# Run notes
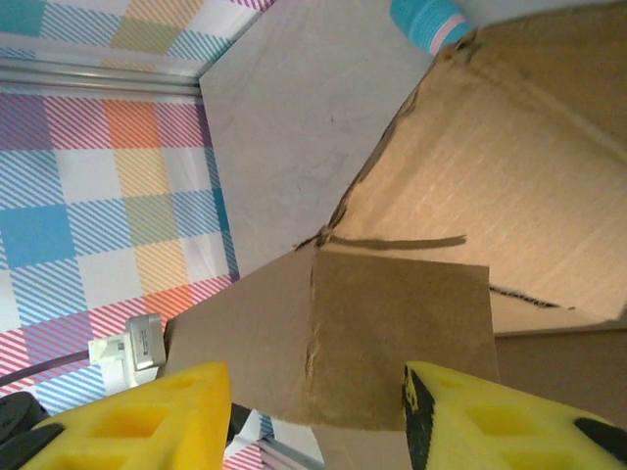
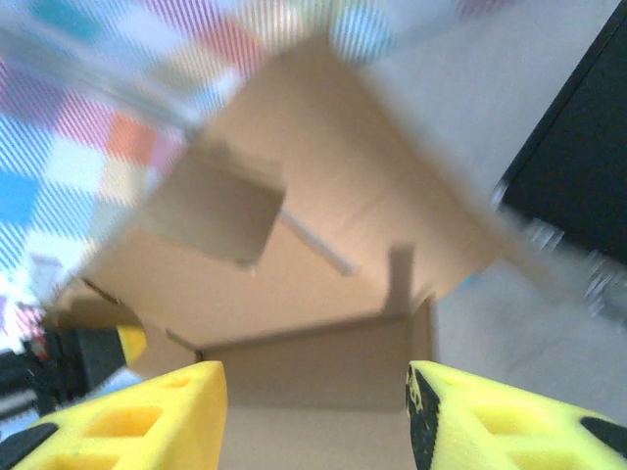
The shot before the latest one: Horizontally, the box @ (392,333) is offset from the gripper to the right.
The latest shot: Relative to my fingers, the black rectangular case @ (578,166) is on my right.
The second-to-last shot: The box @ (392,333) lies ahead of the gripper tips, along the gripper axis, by 1.2 cm.
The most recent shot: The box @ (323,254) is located 11.7 cm from the end effector's fingertips.
